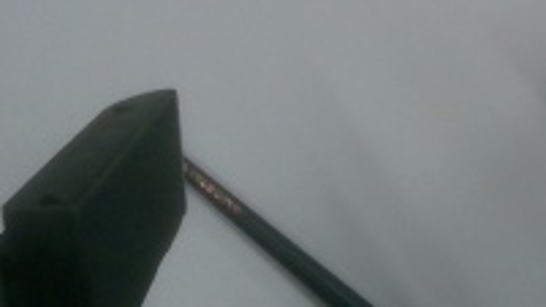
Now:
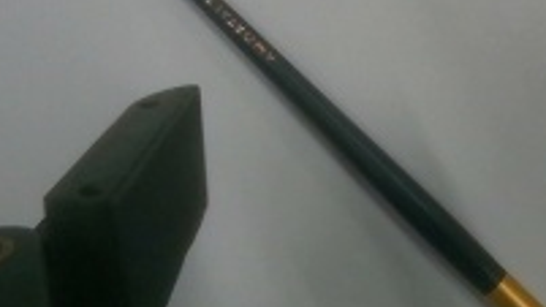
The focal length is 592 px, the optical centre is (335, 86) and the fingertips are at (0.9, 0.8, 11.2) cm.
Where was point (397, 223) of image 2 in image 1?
out of view
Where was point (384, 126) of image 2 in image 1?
[341, 261]
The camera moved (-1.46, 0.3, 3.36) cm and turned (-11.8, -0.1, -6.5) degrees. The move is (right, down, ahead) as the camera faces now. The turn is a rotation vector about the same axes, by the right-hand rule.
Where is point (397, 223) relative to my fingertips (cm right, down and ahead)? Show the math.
Same point in image 1: out of view, so can't triangulate
Estimated depth: about 13.6 cm
Right of the camera = (x - centre x) * depth / focal length = (397 - 335) * 13.6 / 592 = 1.4 cm
Down from the camera = (y - centre y) * depth / focal length = (223 - 86) * 13.6 / 592 = 3.1 cm
Offset = (right, down, depth) - fingertips = (1.4, 3.1, 13.6) - (0.9, 0.8, 11.2) = (0.5, 2.3, 2.4) cm
Between the fingers? no
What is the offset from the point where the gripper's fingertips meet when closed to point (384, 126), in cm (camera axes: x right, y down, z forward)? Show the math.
Same point in image 1: (341, 261)
Lens distortion: small
With the camera's turn undone = (341, 261) rotated by (11.8, 0.1, 6.5) degrees = (329, 134)
Parallax in x = 329 - 384 = -55 px
Pixels from centre = 329 - 335 = -6 px
Depth = (focal length * move right - pixels from centre * move ahead) / parallax = (592 * (-1.46) - (-6) * 3.36) / (-55) = (-864.32 - (-20.16)) / (-55) = -844.16 / (-55) = 15.3 cm
Right of the camera = (x - centre x) * depth / focal length = (384 - 335) * 15.3 / 592 = 1.3 cm
Down from the camera = (y - centre y) * depth / focal length = (126 - 86) * 15.3 / 592 = 1.0 cm
Offset = (right, down, depth) - fingertips = (1.3, 1.0, 15.3) - (0.9, 0.8, 11.2) = (0.4, 0.2, 4.1) cm
Between the fingers? no
